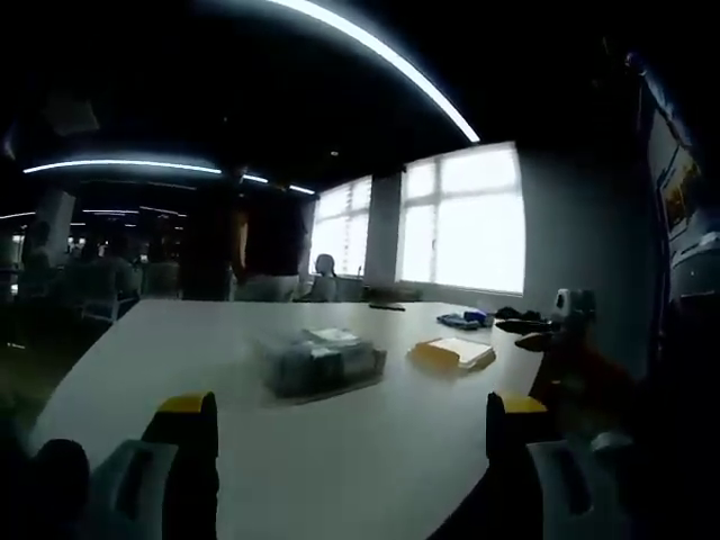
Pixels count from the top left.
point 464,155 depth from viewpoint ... 256.8 centimetres
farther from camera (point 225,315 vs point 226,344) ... point 225,315
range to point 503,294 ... 220.3 centimetres
